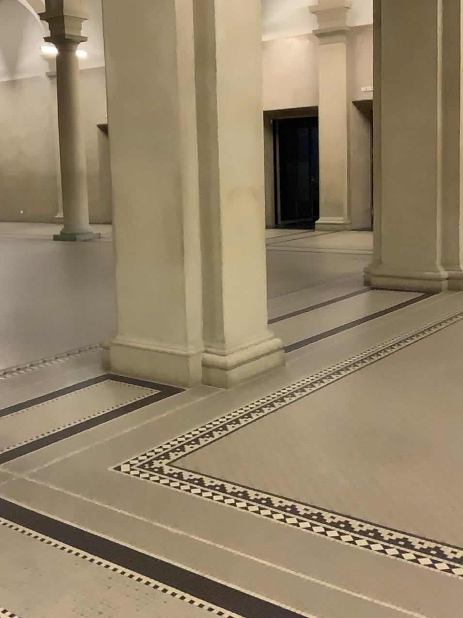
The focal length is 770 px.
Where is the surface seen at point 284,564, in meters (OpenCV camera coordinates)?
(0.19, 0.92, 2.91)

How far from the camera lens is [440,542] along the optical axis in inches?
121

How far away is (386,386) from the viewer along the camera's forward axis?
16.5 feet

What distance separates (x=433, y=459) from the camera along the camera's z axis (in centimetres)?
387

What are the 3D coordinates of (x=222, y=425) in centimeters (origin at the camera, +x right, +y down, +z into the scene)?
(-5, 65, 438)

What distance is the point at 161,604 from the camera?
2667 millimetres

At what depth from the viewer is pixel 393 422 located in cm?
439

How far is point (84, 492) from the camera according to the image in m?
3.54

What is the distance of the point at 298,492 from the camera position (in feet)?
11.5

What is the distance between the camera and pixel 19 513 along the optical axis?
3334 mm

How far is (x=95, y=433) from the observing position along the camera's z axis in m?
4.28
